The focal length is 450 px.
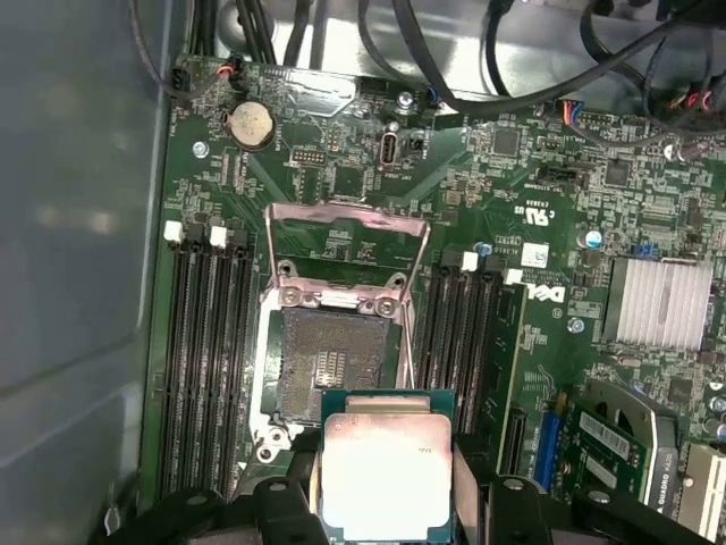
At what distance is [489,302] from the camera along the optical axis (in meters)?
0.224

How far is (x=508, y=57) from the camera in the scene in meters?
0.232

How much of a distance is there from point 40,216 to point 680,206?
0.279m

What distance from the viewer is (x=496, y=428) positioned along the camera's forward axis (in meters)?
0.205

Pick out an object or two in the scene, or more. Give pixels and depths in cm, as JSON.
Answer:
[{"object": "cpu", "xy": [387, 471], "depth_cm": 14.4}, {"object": "socket", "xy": [329, 363], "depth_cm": 22.3}, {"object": "finned heatsink", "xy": [657, 301], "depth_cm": 22.0}]

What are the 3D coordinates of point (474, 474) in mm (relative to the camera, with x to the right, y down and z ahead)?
(29, 51, 116)

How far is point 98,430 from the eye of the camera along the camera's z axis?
19.3cm

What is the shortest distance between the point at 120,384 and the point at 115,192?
88 millimetres

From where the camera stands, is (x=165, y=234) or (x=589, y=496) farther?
(x=165, y=234)

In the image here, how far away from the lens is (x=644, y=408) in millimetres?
170

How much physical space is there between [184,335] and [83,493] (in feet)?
0.254

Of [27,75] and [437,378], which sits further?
[437,378]

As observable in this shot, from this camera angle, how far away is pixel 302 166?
0.722 ft

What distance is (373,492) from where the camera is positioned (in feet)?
0.475

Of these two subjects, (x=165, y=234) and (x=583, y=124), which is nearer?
(x=165, y=234)

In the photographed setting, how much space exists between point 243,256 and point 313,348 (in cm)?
5.6

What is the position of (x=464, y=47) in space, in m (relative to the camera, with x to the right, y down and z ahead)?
(0.053, -0.120, 0.231)

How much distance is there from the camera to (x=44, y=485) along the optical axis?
0.526 ft
